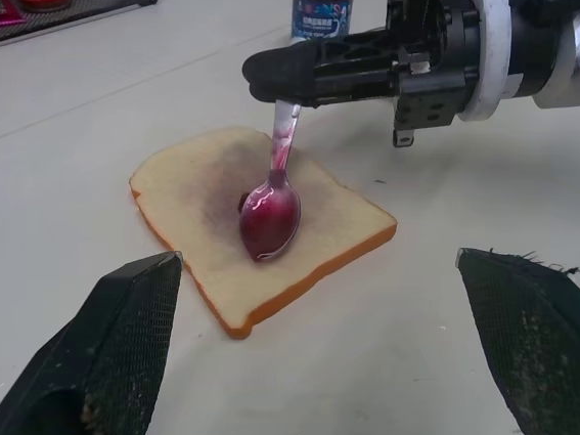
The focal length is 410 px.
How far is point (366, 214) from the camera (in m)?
0.221
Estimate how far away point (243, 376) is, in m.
0.166
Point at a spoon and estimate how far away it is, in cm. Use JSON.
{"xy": [269, 220], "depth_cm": 18.8}
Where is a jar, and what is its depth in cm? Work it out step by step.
Pixel: (321, 1)
Edge pixels: (293, 9), (351, 9)
Size in the image = 351 - 293 = 58 px
Real size ~ 5.3 cm
Distance = focal length * real size / size in the image = 410 * 5.3 / 58 = 37.5 cm
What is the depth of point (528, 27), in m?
0.169
